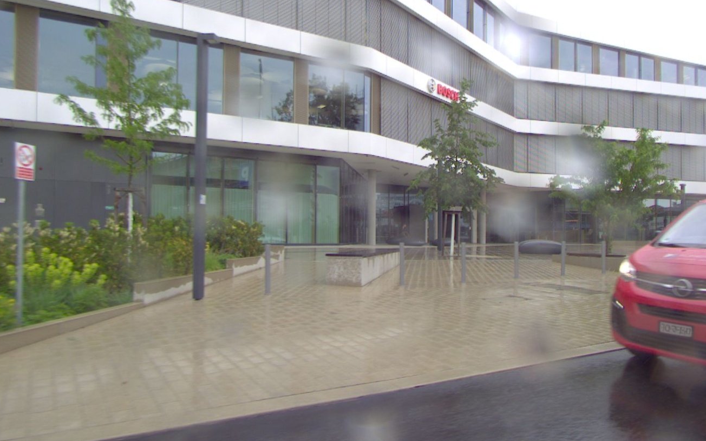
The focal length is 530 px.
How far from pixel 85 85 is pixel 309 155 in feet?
52.9

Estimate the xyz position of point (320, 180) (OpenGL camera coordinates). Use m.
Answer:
(-4.39, 5.13, -72.17)

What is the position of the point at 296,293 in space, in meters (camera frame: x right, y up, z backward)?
(-1.03, -1.27, -9.74)

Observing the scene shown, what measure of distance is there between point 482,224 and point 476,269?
104 ft

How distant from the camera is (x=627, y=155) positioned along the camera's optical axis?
22.4 metres

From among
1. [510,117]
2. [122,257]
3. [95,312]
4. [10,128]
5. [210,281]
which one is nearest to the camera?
[95,312]

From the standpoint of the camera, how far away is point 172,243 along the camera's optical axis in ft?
42.5

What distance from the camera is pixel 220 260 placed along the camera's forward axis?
13498 millimetres

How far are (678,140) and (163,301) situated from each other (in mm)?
51545

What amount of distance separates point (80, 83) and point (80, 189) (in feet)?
38.2

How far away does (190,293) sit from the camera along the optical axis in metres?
10.2

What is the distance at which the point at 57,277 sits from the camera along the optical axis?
8.99 metres

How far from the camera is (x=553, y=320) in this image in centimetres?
776

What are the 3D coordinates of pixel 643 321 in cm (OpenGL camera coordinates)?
(328, -109, -597)

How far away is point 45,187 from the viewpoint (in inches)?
832

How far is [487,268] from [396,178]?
86.6 ft

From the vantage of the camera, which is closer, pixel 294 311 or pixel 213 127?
pixel 294 311

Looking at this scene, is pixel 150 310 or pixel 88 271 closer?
pixel 150 310

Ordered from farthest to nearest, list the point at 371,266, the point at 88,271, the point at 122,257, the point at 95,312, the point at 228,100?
the point at 228,100, the point at 371,266, the point at 122,257, the point at 88,271, the point at 95,312

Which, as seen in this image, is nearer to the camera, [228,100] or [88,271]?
[88,271]

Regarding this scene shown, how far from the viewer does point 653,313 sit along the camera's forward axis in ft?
18.5

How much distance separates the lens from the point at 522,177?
4302cm

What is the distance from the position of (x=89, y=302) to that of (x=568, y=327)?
22.8ft
